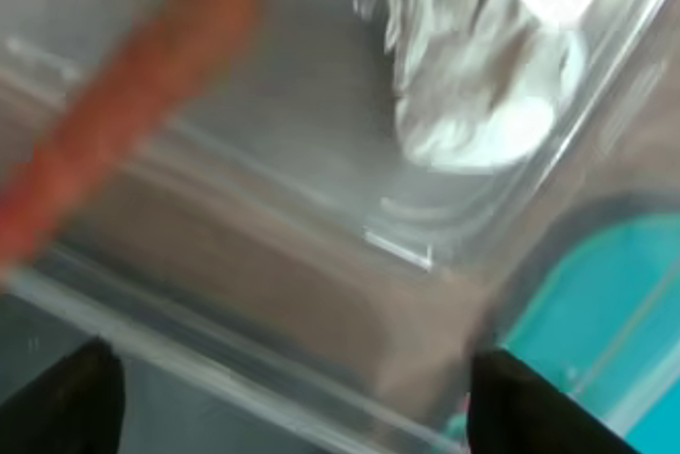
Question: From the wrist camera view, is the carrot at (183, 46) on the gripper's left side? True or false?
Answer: true

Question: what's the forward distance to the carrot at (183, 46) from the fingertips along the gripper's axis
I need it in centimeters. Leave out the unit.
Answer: 17.0

